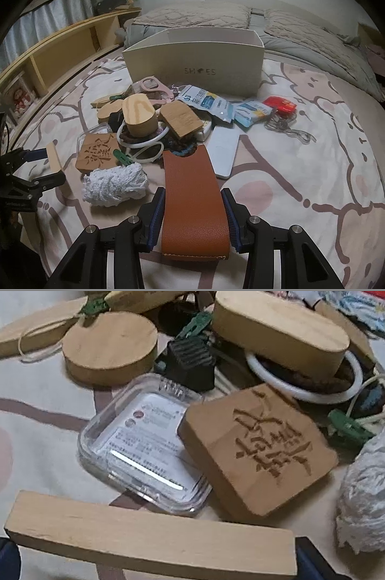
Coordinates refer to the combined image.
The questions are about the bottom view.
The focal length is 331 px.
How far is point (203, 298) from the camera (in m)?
0.226
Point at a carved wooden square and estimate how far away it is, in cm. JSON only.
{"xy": [259, 452], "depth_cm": 15.2}
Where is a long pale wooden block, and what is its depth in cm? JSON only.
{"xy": [149, 545], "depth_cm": 9.9}
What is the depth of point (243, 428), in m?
0.158
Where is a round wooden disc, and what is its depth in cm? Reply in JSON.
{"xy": [110, 348], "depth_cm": 21.1}
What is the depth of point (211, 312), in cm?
21.0
